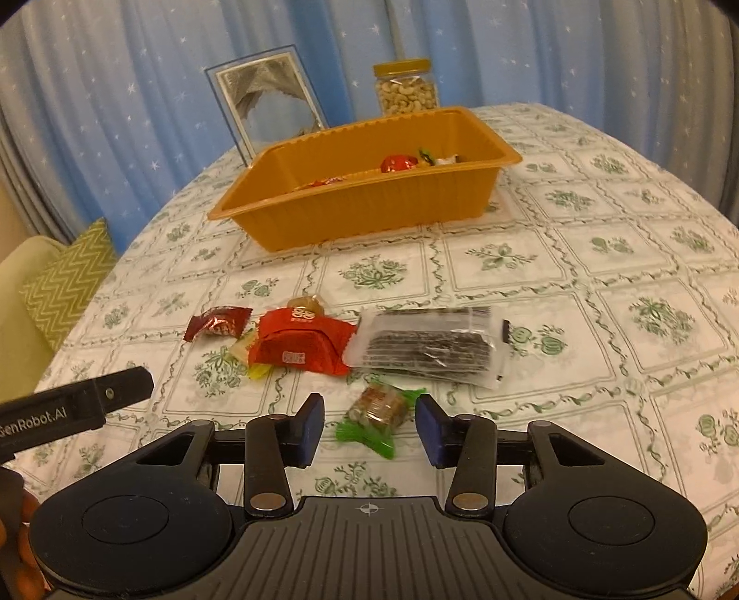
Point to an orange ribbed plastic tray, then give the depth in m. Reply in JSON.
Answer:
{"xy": [365, 208], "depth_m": 0.281}

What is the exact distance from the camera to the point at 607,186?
0.978ft

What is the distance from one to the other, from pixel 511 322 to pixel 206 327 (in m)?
0.216

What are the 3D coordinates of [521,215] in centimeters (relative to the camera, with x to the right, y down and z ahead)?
(14.0, -9.5, 28.6)

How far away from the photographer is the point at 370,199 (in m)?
0.273

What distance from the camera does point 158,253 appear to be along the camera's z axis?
0.420m

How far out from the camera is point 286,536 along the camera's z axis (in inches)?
1.87

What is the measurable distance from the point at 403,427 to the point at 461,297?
3.97 inches

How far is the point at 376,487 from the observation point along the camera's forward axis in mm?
147

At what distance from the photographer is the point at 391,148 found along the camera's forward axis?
0.407 metres

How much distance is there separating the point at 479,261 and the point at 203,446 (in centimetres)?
22.8

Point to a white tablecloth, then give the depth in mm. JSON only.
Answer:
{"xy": [578, 259], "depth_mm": 227}

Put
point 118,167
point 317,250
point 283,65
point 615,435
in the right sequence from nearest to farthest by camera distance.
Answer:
1. point 615,435
2. point 317,250
3. point 283,65
4. point 118,167

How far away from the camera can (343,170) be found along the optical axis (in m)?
0.426

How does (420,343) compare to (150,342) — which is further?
(150,342)

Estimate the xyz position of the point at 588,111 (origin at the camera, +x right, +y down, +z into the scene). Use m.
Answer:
(0.615, -0.581, 0.690)

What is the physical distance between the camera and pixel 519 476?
0.415 feet

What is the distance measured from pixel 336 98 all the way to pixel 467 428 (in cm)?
87.6

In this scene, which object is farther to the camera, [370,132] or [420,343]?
[370,132]
